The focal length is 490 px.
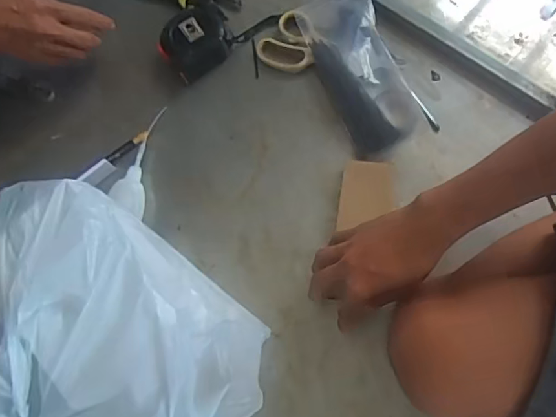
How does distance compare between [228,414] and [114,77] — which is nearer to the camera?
[228,414]

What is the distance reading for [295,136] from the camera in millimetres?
595

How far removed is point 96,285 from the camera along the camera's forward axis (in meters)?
0.435

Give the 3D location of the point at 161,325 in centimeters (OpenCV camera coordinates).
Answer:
(-9.0, 9.3, 43.0)

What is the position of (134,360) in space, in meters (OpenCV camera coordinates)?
(-0.110, 0.118, 0.427)

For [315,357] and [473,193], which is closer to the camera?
[473,193]

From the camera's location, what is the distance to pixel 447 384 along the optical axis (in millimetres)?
392

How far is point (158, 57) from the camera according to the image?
2.056 ft

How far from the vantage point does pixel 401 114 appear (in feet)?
1.876

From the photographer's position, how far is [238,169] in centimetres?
60.2

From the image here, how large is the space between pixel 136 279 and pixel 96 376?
77 millimetres

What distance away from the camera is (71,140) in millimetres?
653

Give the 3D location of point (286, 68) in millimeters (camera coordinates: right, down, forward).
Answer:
(12, -177, 610)

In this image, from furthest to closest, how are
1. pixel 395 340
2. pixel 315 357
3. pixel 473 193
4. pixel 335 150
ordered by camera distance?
pixel 335 150 > pixel 315 357 > pixel 395 340 > pixel 473 193

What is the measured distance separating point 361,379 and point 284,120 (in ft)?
1.007

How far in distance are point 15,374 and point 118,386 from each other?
80 mm

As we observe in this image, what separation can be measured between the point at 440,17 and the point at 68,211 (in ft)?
1.598

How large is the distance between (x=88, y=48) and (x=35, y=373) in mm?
369

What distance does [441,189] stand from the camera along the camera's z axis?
0.400 meters

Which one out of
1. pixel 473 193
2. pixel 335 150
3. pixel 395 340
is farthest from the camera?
pixel 335 150

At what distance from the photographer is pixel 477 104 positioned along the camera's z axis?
0.563 metres

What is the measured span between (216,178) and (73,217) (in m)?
0.186

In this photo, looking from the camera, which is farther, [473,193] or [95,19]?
[95,19]
